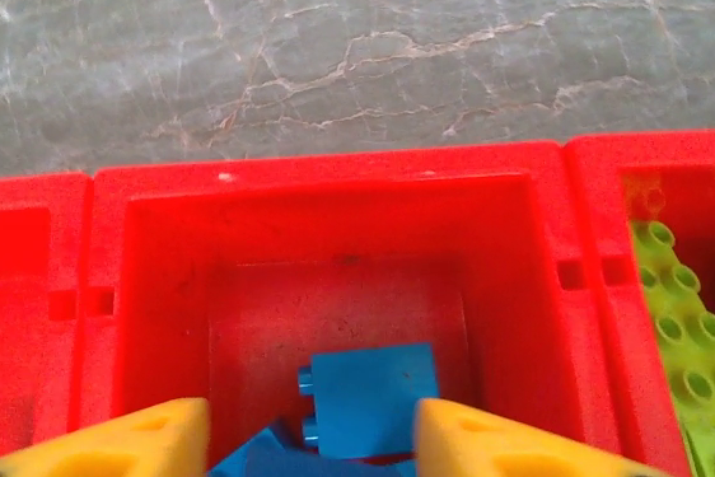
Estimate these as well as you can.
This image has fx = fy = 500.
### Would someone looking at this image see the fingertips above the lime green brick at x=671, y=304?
Nope

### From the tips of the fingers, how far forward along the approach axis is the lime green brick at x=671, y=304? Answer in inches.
2.1

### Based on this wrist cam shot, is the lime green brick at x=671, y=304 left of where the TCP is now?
Nope

